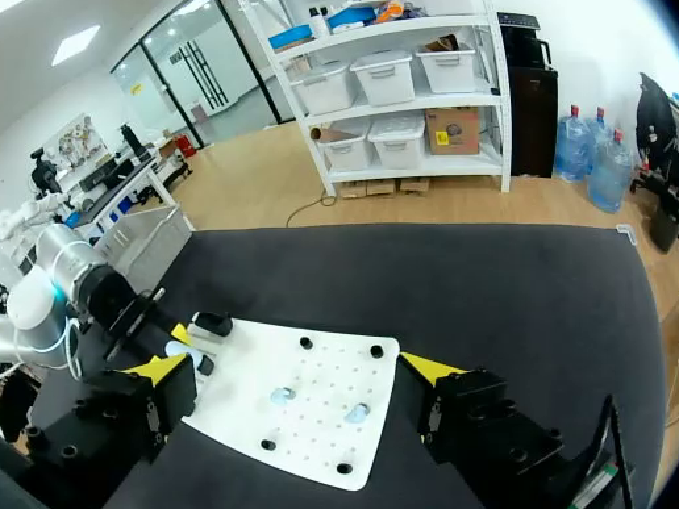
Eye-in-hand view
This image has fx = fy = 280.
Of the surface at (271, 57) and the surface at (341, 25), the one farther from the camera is the surface at (271, 57).
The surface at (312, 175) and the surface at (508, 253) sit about 2.01 meters from each other.
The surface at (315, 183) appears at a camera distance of 2.07 meters.
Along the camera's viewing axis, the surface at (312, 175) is 2.17 meters out.
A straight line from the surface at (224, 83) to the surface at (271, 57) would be 2.57 meters long.
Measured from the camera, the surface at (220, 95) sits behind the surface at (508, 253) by 2.90 meters.
